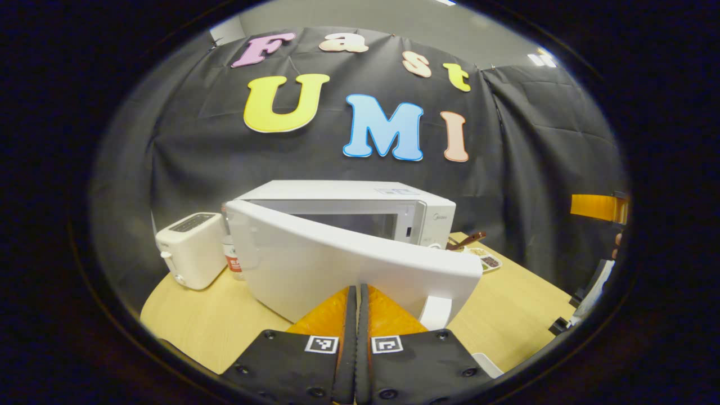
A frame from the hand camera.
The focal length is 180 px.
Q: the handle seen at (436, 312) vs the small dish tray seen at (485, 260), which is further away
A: small dish tray
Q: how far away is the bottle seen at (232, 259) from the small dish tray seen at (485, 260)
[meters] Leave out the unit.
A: 0.820
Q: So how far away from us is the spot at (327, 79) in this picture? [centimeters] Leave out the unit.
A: 57.2
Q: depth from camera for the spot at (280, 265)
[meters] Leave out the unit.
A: 0.194
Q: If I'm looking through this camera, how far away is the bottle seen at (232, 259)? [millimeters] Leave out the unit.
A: 375
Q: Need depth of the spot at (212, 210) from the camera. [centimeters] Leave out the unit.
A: 57.3
